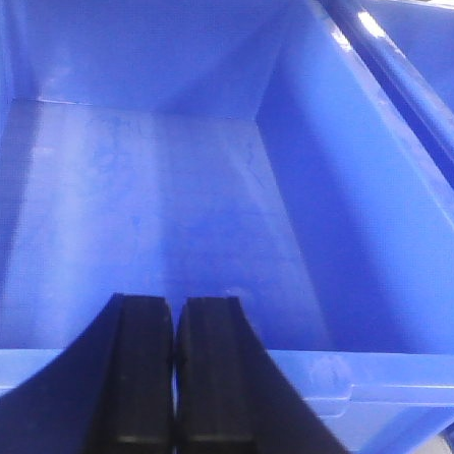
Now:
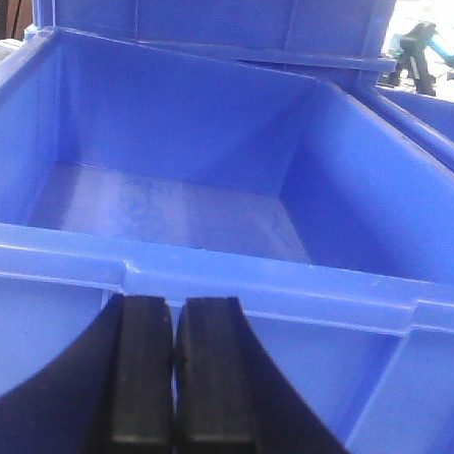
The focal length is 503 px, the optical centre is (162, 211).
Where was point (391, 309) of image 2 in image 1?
[325, 400]
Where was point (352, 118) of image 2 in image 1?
[328, 56]
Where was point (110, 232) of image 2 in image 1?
[75, 190]
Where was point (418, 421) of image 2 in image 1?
[360, 437]
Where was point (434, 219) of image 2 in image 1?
[399, 204]
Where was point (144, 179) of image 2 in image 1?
[110, 113]
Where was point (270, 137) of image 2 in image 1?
[244, 60]
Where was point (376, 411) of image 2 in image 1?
hidden
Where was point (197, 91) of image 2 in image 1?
[161, 14]
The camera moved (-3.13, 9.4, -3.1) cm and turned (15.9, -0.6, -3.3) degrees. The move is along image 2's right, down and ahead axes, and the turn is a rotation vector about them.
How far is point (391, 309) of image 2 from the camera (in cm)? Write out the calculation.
Match in image 1: (325, 400)
Lens distortion: small
Without the rotation = (325, 400) rotated by (-15.9, 0.6, 3.3) degrees = (341, 596)
Parallax in y = 596 − 309 = 287 px
Pixels from centre = 596 − 211 = 385 px
Depth = (focal length × move down − pixels from centre × move ahead) ÷ parallax = (503 × 9.4 − 385 × (-3.1)) ÷ 287 = (4728.2 − (-1193.5)) ÷ 287 = 5921.7 ÷ 287 = 20.6 cm
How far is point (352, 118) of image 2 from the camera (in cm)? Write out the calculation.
Match in image 1: (328, 56)
Lens distortion: small
Without the rotation = (328, 56) rotated by (-15.9, 0.6, 3.3) degrees = (331, 209)
Parallax in y = 209 − 118 = 91 px
Pixels from centre = 209 − 211 = -2 px
Depth = (focal length × move down − pixels from centre × move ahead) ÷ parallax = (503 × 9.4 − (-2) × (-3.1)) ÷ 91 = (4728.2 − 6.2) ÷ 91 = 4722 ÷ 91 = 51.9 cm
